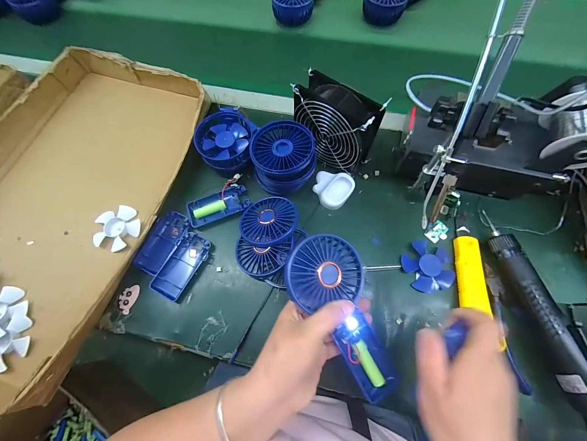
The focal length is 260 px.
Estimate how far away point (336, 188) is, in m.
0.40
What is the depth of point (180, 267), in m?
0.36
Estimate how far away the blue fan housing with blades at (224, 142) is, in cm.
41.9
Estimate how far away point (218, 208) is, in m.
0.39
